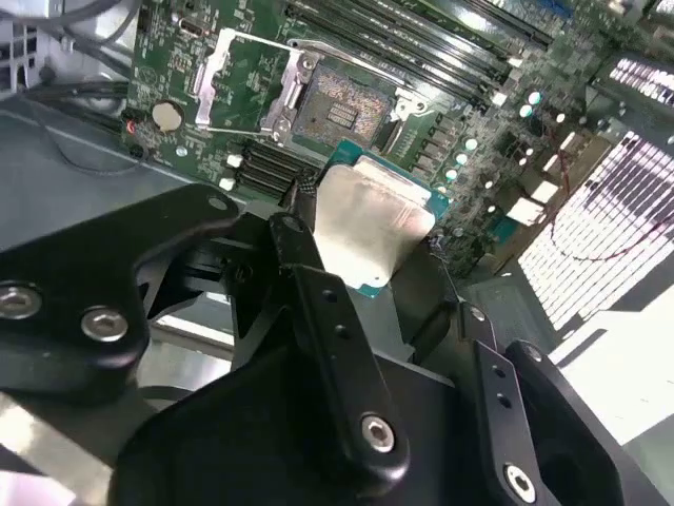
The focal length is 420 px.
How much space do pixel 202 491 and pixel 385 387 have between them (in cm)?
3.2

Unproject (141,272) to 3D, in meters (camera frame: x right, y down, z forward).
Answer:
(-0.036, 0.004, 0.077)

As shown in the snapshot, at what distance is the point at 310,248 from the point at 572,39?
260 mm

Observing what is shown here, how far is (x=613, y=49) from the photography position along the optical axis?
0.265 meters

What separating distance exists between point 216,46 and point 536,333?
0.847ft

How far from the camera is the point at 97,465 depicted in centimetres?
5.3

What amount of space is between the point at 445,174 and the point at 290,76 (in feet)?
0.431

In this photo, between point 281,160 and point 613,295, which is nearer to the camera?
point 613,295

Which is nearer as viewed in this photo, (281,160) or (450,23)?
(450,23)

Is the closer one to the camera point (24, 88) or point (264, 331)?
point (264, 331)

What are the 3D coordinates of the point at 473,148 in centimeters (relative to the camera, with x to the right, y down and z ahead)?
(9.9, -7.3, 29.7)

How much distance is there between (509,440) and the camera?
2.89 inches

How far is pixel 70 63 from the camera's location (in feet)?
0.965

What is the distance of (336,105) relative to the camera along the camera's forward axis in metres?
0.288

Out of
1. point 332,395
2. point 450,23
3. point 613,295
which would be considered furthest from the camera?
point 450,23

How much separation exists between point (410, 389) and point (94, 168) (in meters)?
0.285

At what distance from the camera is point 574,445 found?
3.53 inches

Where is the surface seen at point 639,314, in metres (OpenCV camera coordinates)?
(0.157, 0.033, 0.213)

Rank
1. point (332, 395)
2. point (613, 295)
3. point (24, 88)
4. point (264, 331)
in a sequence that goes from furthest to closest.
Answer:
point (24, 88)
point (613, 295)
point (264, 331)
point (332, 395)

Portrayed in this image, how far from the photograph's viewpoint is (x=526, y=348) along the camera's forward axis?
0.366ft

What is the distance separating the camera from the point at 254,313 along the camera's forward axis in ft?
0.350

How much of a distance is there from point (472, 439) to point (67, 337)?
6.7 centimetres

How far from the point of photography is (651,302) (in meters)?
0.208
